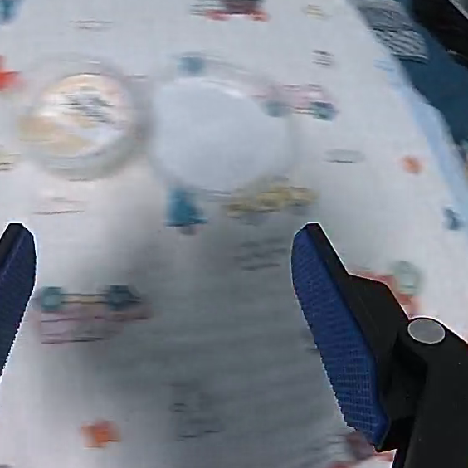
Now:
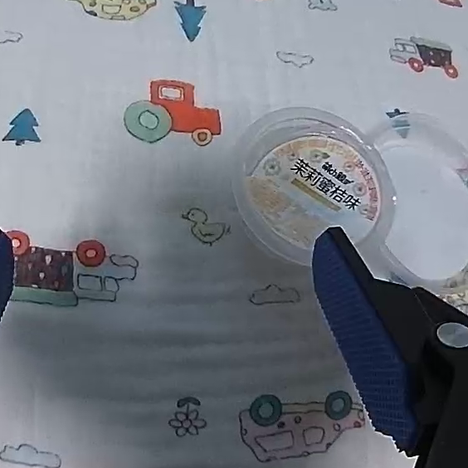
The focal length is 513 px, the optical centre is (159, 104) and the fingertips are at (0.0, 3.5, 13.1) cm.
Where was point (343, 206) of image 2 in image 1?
[100, 124]
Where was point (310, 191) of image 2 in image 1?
[75, 117]
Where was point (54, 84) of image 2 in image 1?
out of view
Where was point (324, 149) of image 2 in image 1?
[91, 84]
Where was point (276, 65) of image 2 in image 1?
[76, 32]
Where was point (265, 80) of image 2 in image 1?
[64, 44]
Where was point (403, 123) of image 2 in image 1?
[195, 62]
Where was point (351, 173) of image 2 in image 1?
[112, 99]
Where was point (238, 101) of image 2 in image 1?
[38, 63]
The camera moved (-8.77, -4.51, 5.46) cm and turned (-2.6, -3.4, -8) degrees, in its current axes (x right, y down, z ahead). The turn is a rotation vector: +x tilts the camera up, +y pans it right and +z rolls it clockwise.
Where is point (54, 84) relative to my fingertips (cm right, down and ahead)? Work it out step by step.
Same point in image 1: out of view, so can't triangulate
Depth by eye: about 23.6 cm
Right of the camera = (x - centre x) * depth / focal length = (54 - 159) * 23.6 / 513 = -4.8 cm
Down from the camera = (y - centre y) * depth / focal length = (84 - 104) * 23.6 / 513 = -0.9 cm
Offset = (right, down, depth) - fingertips = (-4.8, -0.9, 23.6) - (0.0, 3.5, 13.1) = (-4.8, -4.4, 10.5) cm
Would the fingertips close on that exact spot? no
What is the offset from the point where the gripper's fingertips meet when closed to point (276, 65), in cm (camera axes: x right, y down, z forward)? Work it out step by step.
Same point in image 1: (76, 32)
Lens distortion: small
With the camera's turn undone = (76, 32) rotated by (2.6, 3.4, 8) degrees = (119, 0)
Parallax in x = 119 - 276 = -157 px
Pixels from centre = 119 - 159 = -40 px
Depth = (focal length * move right - pixels from centre * move ahead) / parallax = (513 * (-8.77) - (-40) * 5.46) / (-157) = (-4499.01 - (-218.4)) / (-157) = -4280.61 / (-157) = 27.3 cm
Right of the camera: about 6.4 cm
Down from the camera: about -2.1 cm
Offset = (right, down, depth) - fingertips = (6.4, -2.1, 27.3) - (0.0, 3.5, 13.1) = (6.4, -5.6, 14.2) cm
Would the fingertips close on that exact spot? no
